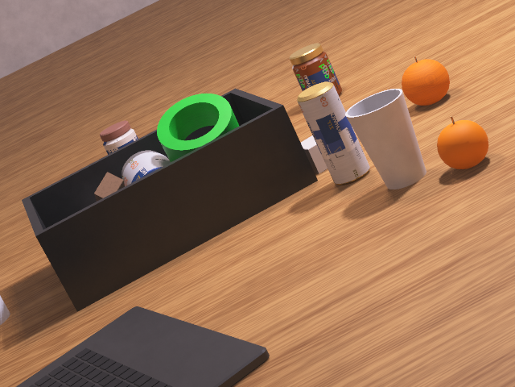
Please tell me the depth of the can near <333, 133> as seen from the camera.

1.45 meters or so.

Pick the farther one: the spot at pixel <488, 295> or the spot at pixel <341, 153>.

The spot at pixel <341, 153> is the farther one.

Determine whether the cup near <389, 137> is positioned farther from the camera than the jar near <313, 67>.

Nope.

